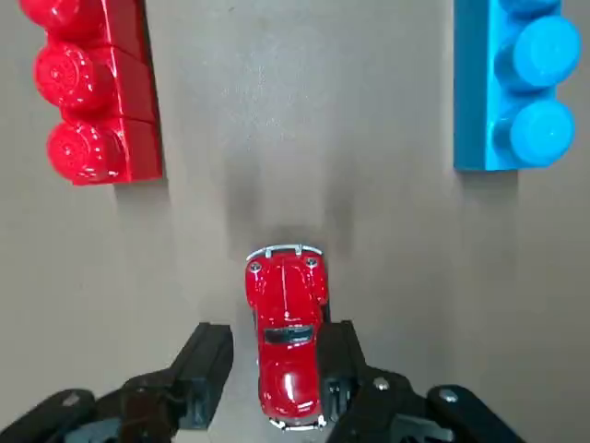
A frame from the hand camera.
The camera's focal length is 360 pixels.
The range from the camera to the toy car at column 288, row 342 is 18.3cm.
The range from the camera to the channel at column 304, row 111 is 19.9cm.
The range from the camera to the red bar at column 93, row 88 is 15.2cm.
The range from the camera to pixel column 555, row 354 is 22.1cm.
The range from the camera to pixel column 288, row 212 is 20.9cm.
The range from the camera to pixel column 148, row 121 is 19.2cm.
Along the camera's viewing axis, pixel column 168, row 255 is 21.5cm out.
